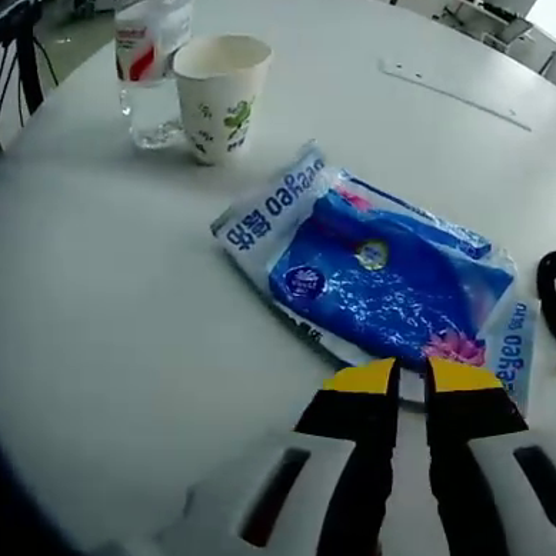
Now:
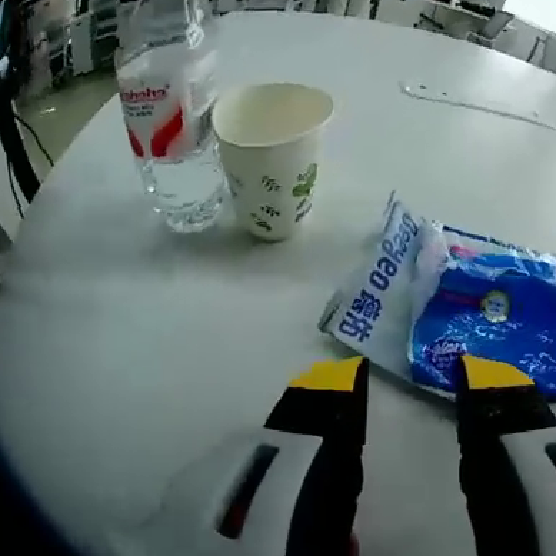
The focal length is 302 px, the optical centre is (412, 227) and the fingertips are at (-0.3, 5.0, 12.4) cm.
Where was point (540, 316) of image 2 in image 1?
[420, 277]
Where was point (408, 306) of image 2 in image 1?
[290, 233]
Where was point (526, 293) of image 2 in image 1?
[408, 250]
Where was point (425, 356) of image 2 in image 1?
[286, 276]
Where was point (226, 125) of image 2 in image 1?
[184, 61]
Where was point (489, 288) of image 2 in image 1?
[367, 233]
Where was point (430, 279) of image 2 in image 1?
[308, 210]
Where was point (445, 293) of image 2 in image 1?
[321, 227]
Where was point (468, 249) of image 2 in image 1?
[369, 202]
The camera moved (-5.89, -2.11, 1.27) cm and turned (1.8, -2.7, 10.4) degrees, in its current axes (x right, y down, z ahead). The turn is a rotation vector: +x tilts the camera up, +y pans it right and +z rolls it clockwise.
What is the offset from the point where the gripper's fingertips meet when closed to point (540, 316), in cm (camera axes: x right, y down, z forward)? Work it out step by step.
In image 1: (420, 277)
Lens distortion: too large to triangulate
Depth by eye ≈ 16.5 cm
Right of the camera ≈ 7.8 cm
Down from the camera ≈ 5.4 cm
Offset = (right, down, depth) - fingertips = (7.8, 5.4, 16.5) - (-0.3, 5.0, 12.4) = (8.1, 0.4, 4.1) cm
Between the fingers? no
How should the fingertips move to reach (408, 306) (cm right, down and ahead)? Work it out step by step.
In image 1: (290, 233)
Lens distortion: small
Without the rotation = (290, 233) rotated by (-1.8, 2.7, -10.4) degrees = (310, 263)
Shift in x = 310 - 408 = -98 px
Pixels from centre = 310 - 412 = -102 px
Depth = (focal length * move right - pixels from centre * move ahead) / shift = (302 * (-5.89) - (-102) * 1.27) / (-98) = (-1778.78 - (-129.54)) / (-98) = -1649.24 / (-98) = 16.8 cm
Right of the camera = (x - centre x) * depth / focal length = (408 - 412) * 16.8 / 302 = -0.2 cm
Down from the camera = (y - centre y) * depth / focal length = (306 - 227) * 16.8 / 302 = 4.4 cm
Offset = (right, down, depth) - fingertips = (-0.2, 4.4, 16.8) - (-0.3, 5.0, 12.4) = (0.1, -0.6, 4.4) cm
Between the fingers? no
